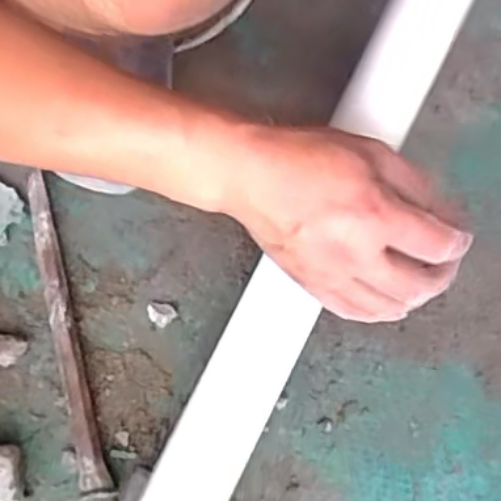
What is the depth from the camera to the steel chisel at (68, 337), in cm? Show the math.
Opposite edges: (33, 170), (100, 500)
Physical size across the view ≈ 24.3 cm
Apparent size = √((100 − 33)² + (500 − 170)²) = 337 px
Focal length ≈ 740 px
Distance = focal length × physical size ÷ apparent size = 740 × 24.3 ÷ 337 = 53.4 cm
